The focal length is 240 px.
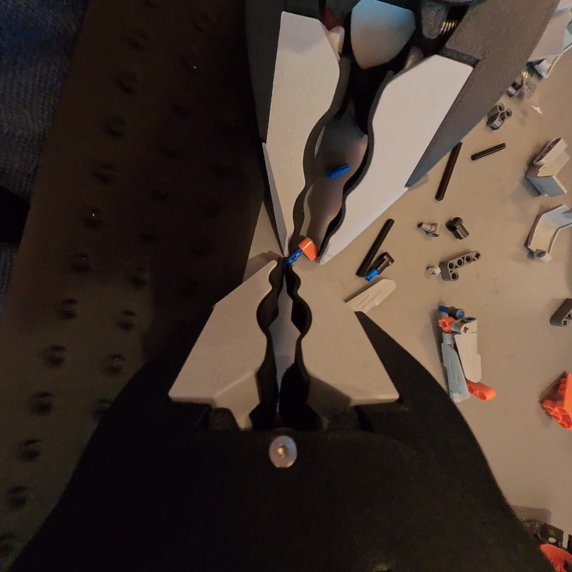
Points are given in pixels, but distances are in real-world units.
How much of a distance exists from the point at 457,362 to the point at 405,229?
0.331ft

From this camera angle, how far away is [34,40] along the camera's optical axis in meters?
0.098

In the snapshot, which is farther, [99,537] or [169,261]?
[169,261]

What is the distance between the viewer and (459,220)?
0.578 ft

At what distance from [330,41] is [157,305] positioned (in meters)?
0.131

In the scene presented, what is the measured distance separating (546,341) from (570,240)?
0.299 ft

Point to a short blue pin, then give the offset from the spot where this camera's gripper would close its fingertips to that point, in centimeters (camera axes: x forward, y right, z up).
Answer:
[293, 256], offset (-0.8, 0.4, 0.3)

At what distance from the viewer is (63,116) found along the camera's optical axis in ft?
0.358

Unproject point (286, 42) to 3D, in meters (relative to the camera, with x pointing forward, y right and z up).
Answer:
(0.086, 0.000, 0.087)

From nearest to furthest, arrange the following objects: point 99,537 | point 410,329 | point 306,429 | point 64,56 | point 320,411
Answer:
point 99,537 < point 320,411 < point 64,56 < point 306,429 < point 410,329

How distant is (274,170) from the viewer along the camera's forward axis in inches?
4.49

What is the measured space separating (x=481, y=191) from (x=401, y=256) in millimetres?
89

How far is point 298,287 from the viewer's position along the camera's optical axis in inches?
4.26

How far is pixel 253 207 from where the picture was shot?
138 mm

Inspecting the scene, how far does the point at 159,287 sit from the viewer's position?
120 mm

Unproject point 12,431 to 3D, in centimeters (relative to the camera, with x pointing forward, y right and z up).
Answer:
(10.7, -12.2, -6.5)

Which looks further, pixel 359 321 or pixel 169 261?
pixel 169 261

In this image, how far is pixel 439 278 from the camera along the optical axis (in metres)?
0.183
